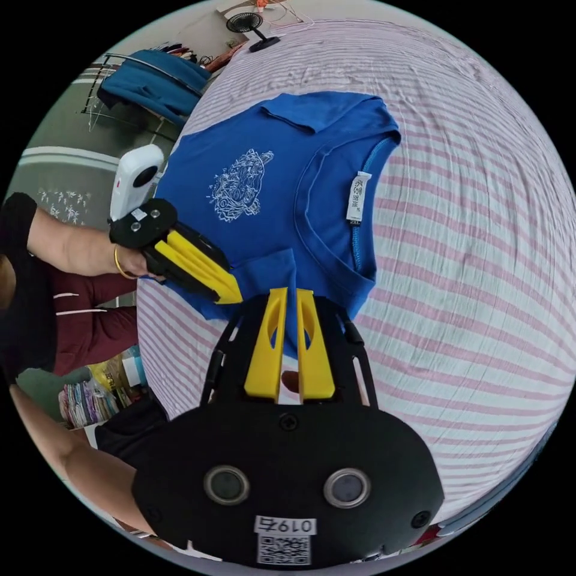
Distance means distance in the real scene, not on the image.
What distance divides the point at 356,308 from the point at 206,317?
237mm

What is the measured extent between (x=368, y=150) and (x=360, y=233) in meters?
0.121

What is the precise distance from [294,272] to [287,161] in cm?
16.7

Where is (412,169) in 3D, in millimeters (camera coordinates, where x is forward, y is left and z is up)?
(137, -148, 148)

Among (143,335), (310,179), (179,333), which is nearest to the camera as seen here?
(310,179)

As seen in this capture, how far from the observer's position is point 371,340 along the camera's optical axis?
173 mm

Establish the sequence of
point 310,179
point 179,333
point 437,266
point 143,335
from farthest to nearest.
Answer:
point 143,335 → point 179,333 → point 310,179 → point 437,266

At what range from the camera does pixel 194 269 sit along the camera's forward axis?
5.46 inches

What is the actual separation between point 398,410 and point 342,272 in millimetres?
192

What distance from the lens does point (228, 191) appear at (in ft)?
0.809

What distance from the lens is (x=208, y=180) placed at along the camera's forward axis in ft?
0.885

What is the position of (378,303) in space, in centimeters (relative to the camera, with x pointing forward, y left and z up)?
(16.9, -9.7, -1.3)

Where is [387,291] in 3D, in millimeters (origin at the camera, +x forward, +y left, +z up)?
(164, -105, 0)

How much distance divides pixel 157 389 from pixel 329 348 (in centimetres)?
69.6

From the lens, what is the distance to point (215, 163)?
264 millimetres

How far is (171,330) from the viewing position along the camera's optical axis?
35.0cm

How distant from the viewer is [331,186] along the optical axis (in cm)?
18.1

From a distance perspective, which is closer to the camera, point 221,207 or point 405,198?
point 405,198

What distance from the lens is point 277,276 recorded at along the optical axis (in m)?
0.213

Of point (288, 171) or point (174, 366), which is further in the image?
point (174, 366)

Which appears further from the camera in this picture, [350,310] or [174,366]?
[174,366]

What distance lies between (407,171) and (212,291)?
0.259 meters

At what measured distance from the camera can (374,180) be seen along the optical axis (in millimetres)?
157
